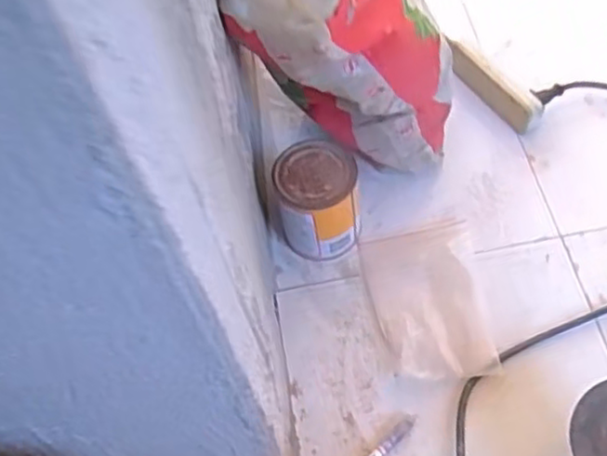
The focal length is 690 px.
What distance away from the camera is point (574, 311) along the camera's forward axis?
672 millimetres

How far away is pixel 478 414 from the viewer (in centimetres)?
62.6

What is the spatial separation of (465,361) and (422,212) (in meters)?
0.176

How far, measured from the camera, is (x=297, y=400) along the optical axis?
65.6 centimetres

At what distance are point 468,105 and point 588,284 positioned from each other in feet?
0.841

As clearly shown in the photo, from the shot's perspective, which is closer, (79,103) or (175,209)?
(79,103)

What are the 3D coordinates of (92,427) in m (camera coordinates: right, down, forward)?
(-0.121, 0.115, 0.404)

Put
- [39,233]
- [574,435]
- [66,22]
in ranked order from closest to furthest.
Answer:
[66,22], [39,233], [574,435]

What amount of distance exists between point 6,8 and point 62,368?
210 mm

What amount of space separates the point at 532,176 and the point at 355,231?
0.213 metres

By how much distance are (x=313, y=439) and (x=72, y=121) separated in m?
0.501

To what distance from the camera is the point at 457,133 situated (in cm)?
79.6

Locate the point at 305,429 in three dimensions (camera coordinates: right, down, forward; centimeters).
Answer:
(0.2, 18.7, 64.1)

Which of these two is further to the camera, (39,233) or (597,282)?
(597,282)

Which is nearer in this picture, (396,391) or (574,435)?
(574,435)

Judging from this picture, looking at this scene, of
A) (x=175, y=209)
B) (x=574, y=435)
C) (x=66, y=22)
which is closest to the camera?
(x=66, y=22)

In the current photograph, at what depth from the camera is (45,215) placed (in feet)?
0.745

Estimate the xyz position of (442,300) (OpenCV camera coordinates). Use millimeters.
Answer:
(139, 72, 688)

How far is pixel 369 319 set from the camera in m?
0.690

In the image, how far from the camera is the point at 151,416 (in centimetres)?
40.1

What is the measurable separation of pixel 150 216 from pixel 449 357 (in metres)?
0.473

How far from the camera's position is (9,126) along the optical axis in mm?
190

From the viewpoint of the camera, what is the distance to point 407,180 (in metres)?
0.776
